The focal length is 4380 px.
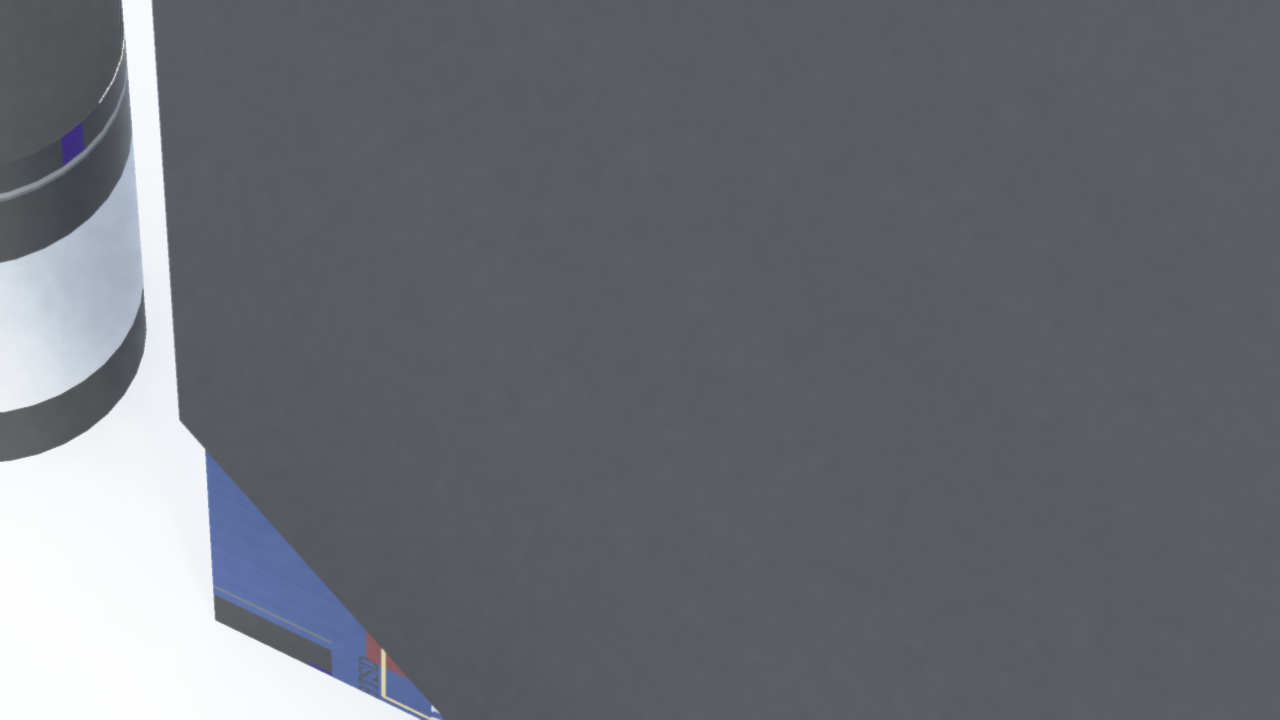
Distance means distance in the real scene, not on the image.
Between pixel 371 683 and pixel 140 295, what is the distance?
3.19 inches

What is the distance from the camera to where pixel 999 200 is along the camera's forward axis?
0.38 m

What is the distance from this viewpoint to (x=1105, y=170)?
36.0 cm

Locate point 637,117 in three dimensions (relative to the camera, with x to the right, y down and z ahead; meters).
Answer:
(0.000, -0.024, 0.426)

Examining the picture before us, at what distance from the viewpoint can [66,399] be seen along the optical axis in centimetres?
73.8

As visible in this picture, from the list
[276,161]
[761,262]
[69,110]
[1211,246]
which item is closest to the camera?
[1211,246]

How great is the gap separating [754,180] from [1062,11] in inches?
2.57

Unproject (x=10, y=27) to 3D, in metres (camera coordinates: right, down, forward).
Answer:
(-0.096, -0.050, 0.664)

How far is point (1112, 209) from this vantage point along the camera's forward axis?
0.36m

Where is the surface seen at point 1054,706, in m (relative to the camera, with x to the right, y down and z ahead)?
(0.040, 0.033, 0.419)

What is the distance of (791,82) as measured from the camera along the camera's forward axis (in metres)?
0.40

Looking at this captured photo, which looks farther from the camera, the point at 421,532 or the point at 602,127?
the point at 421,532

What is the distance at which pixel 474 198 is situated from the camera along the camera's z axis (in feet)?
1.54

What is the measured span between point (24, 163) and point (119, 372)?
0.240 feet

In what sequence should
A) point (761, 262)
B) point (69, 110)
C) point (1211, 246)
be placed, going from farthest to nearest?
1. point (69, 110)
2. point (761, 262)
3. point (1211, 246)

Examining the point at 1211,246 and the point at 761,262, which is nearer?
the point at 1211,246

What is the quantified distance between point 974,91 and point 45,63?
0.32m

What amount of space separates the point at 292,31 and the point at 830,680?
0.10m

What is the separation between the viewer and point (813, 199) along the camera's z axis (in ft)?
1.33

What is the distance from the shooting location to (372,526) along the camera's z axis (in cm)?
54.7

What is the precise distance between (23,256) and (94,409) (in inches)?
2.08

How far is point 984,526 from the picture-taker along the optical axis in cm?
41.1

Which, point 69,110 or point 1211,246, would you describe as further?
point 69,110
